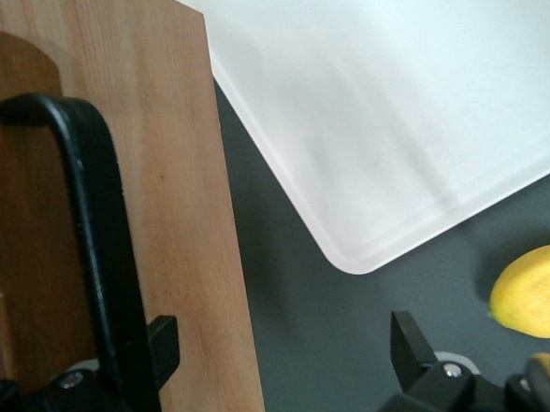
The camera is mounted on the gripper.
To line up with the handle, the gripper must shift left.
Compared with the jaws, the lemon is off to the right.
